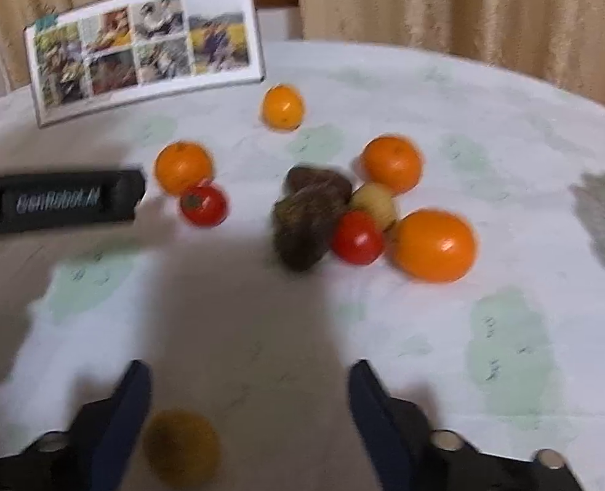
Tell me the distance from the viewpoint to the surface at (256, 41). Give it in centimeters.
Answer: Roughly 40.3 cm.
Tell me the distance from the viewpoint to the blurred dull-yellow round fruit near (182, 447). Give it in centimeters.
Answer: Roughly 10.6 cm.
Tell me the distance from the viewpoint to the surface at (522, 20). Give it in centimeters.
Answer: Roughly 56.5 cm.
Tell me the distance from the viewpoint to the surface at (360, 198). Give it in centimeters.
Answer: Roughly 20.4 cm.
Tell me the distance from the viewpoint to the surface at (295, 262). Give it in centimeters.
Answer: Roughly 17.8 cm.
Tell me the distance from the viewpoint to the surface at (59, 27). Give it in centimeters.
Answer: Roughly 34.0 cm.
